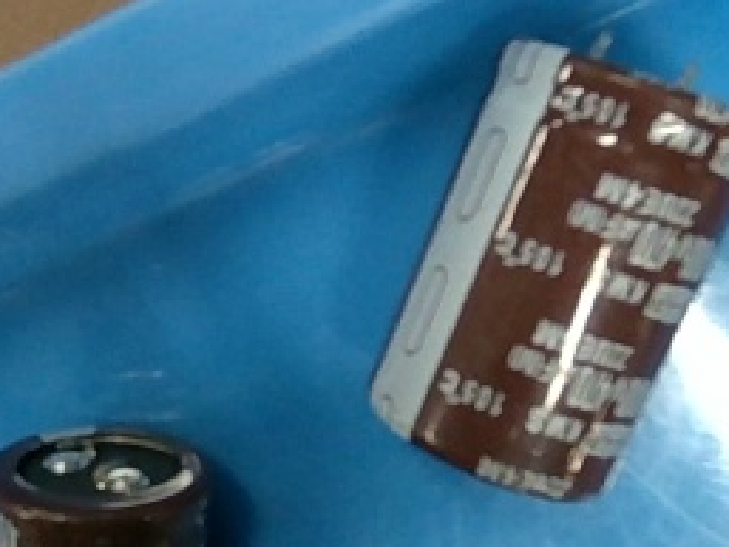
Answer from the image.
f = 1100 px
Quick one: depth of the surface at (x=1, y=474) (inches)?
Looks like 5.3 inches.
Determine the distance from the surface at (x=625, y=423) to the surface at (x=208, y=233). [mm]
Around 57 millimeters, point to point.
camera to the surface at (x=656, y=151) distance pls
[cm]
11.5 centimeters or so.
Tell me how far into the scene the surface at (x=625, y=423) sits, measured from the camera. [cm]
It's roughly 12.5 centimeters from the lens.
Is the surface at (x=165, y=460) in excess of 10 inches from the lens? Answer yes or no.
No.
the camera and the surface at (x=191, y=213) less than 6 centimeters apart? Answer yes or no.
No.
